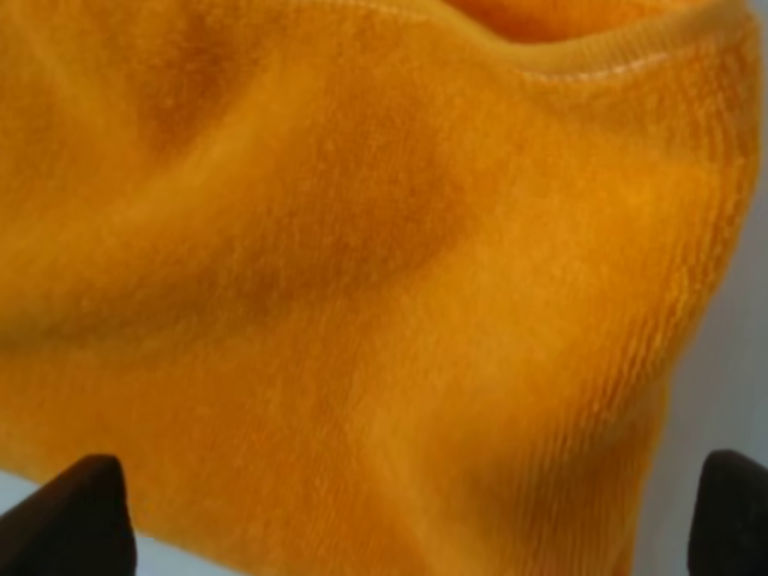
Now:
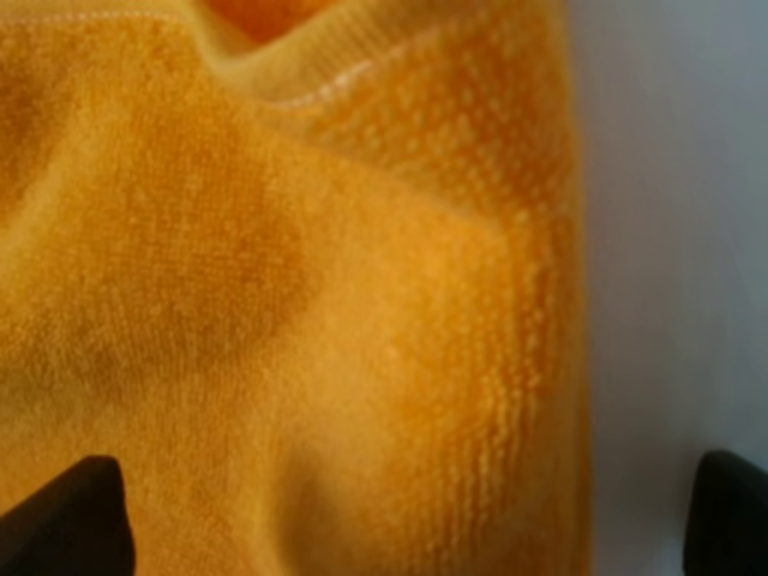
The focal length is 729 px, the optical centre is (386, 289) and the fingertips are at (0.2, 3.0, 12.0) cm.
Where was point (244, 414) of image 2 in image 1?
[376, 334]
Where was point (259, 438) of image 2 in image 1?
[390, 353]
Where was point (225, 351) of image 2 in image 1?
[370, 280]
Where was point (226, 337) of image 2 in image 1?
[375, 269]
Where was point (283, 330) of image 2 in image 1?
[429, 264]
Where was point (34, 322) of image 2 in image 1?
[215, 245]
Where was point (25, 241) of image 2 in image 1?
[210, 178]
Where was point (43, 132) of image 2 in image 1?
[226, 89]
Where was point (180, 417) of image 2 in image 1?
[315, 336]
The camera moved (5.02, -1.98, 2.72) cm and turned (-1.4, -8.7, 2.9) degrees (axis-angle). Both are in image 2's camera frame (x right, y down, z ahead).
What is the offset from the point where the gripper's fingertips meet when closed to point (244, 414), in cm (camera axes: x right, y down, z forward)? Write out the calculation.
Match in image 1: (376, 334)
Lens distortion: small
With the camera's turn undone = (376, 334) rotated by (1.4, 8.7, -2.9) degrees = (489, 314)
Shift in x = 489 - 244 = 245 px
Pixels from centre = 489 - 386 = 103 px
Depth = (focal length * move right - pixels from centre * move ahead) / shift = (729 * 5.02 - 103 * 2.72) / 245 = (3659.58 - 280.16) / 245 = 3379.42 / 245 = 13.8 cm
Right of the camera = (x - centre x) * depth / focal length = (244 - 386) * 13.8 / 729 = -2.7 cm
Down from the camera = (y - centre y) * depth / focal length = (414 - 289) * 13.8 / 729 = 2.4 cm
From the fingertips = (right, down, depth) - fingertips = (-2.7, 2.4, 13.8) - (0.2, 3.0, 12.0) = (-2.9, -0.6, 1.8) cm
Between the fingers? no
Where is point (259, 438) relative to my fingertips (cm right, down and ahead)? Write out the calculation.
Match in image 1: (390, 353)
Lens distortion: small
With the camera's turn undone = (390, 353) rotated by (1.4, 8.7, -2.9) degrees = (504, 333)
Shift in x = 504 - 259 = 245 px
Pixels from centre = 504 - 386 = 118 px
Depth = (focal length * move right - pixels from centre * move ahead) / shift = (729 * 5.02 - 118 * 2.72) / 245 = (3659.58 - 320.96) / 245 = 3338.62 / 245 = 13.6 cm
Right of the camera = (x - centre x) * depth / focal length = (259 - 386) * 13.6 / 729 = -2.4 cm
Down from the camera = (y - centre y) * depth / focal length = (438 - 289) * 13.6 / 729 = 2.8 cm
From the fingertips = (right, down, depth) - fingertips = (-2.4, 2.8, 13.6) - (0.2, 3.0, 12.0) = (-2.6, -0.2, 1.6) cm
Between the fingers? no
